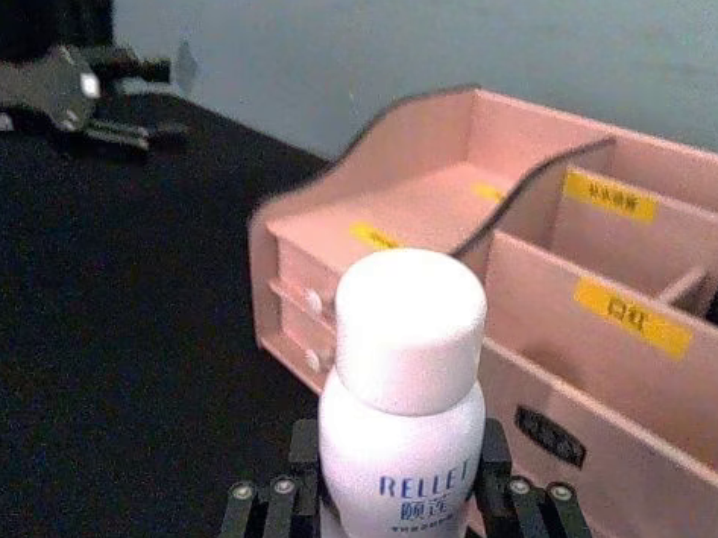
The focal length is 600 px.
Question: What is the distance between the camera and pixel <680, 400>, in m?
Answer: It's about 0.239 m away.

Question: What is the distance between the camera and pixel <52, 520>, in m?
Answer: It's about 0.265 m away.

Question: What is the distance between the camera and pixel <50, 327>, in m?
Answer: It's about 0.384 m away.

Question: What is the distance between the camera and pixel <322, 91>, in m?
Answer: It's about 0.644 m away.

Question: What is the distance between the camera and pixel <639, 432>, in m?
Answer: It's about 0.196 m away.

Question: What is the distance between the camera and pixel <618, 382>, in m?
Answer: It's about 0.259 m away.

